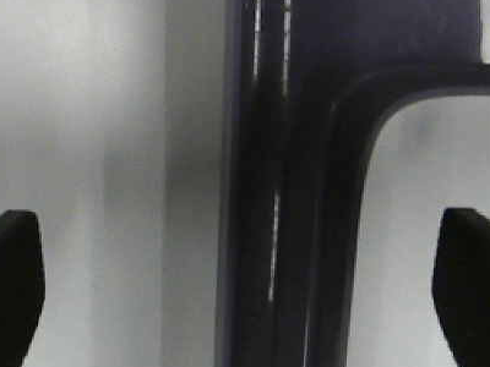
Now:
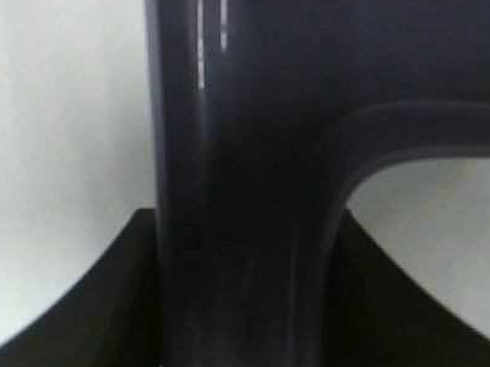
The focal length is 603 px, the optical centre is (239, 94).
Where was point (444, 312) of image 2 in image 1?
on the gripper
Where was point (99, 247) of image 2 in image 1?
out of view
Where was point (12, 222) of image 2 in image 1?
out of view
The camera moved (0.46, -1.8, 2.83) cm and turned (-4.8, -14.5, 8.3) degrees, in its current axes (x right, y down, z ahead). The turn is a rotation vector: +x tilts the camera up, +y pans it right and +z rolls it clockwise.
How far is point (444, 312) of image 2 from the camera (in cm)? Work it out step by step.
Same point in image 1: it moves with the camera, so can't triangulate
Estimated depth: about 8.2 cm
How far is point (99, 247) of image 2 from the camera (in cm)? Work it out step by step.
Same point in image 1: out of view, so can't triangulate
Estimated depth: about 13.6 cm
